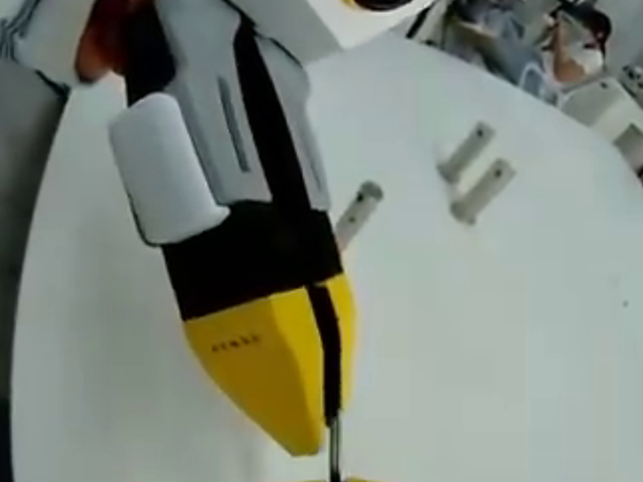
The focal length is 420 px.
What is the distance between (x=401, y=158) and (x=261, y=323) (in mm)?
306

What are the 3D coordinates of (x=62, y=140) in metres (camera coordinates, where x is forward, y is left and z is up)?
(0.236, 0.170, 0.072)

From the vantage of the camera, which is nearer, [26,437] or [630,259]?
[26,437]

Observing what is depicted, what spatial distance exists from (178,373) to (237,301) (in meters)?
0.114

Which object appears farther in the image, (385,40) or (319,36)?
(385,40)

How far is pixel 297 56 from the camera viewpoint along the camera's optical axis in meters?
0.138

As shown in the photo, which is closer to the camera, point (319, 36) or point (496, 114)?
point (319, 36)

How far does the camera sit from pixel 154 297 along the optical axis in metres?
0.200

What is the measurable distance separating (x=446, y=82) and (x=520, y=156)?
5.80 inches

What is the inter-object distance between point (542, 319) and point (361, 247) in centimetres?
17.6

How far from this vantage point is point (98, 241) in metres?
0.206

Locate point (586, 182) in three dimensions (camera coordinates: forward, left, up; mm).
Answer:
(591, -432, 110)

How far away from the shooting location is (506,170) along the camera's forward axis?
30.7cm

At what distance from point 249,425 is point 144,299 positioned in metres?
0.081

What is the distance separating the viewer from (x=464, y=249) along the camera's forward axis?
326 millimetres

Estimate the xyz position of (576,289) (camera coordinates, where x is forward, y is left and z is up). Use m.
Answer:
(0.373, -0.261, -0.043)

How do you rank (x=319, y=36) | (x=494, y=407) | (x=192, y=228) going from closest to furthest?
(x=192, y=228) → (x=319, y=36) → (x=494, y=407)

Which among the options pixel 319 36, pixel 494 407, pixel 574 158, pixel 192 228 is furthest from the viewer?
pixel 574 158

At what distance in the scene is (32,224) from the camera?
0.194 m

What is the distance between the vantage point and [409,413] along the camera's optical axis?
215 mm

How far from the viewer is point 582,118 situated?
9.416 feet

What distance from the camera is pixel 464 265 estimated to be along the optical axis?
0.313 metres

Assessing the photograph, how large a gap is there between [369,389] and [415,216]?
0.155 metres
